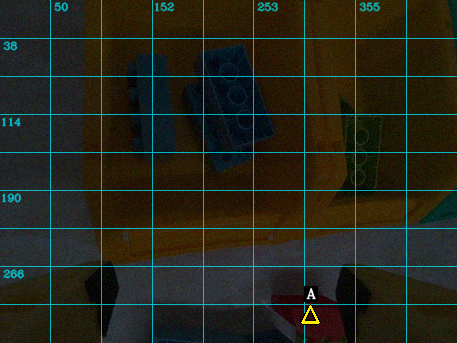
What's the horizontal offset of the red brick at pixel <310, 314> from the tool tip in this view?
right: 2.3 inches
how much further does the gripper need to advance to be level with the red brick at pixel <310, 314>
approx. 2.4 inches
